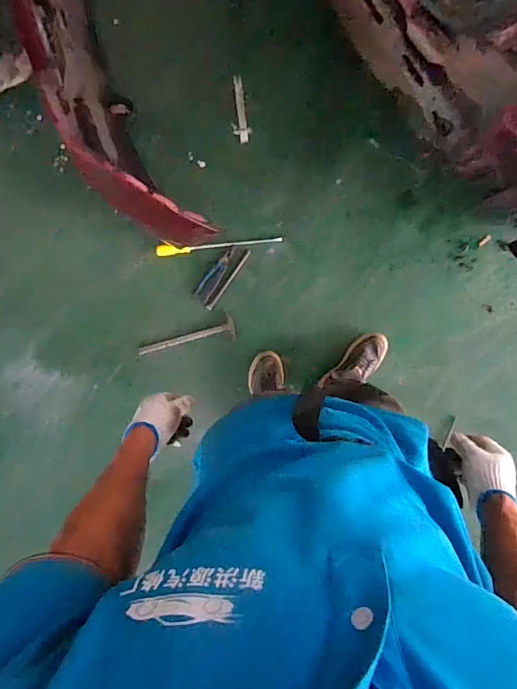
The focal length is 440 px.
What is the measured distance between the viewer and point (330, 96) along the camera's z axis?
1296 millimetres

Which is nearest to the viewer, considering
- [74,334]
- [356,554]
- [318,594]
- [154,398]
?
[318,594]

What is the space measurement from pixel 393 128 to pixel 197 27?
2.084ft

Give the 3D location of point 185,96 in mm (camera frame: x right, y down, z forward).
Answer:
(-222, -761, 1346)

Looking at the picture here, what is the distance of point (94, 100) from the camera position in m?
1.325

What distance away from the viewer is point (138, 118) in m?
1.356

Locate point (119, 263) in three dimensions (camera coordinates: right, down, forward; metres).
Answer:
(-0.442, -0.258, 1.407)

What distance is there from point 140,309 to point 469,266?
3.499ft

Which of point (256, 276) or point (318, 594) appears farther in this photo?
point (256, 276)

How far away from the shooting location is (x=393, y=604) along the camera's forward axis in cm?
22.8

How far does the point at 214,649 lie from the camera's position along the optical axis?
0.693 ft

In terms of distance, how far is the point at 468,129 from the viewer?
2.965 feet

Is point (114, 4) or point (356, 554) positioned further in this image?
point (114, 4)

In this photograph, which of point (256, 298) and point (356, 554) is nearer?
point (356, 554)

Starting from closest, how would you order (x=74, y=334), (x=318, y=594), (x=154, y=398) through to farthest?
(x=318, y=594) → (x=154, y=398) → (x=74, y=334)

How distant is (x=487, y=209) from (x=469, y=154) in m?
0.458

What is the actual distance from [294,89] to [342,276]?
0.579m

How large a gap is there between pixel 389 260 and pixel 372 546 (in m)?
1.194

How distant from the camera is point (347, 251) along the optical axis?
4.508 ft

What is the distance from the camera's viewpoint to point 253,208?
146.2 centimetres

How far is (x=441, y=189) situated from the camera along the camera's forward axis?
4.371ft

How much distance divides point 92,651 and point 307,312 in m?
1.263

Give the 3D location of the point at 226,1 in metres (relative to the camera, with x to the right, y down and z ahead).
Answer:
(-0.090, -0.971, 1.238)
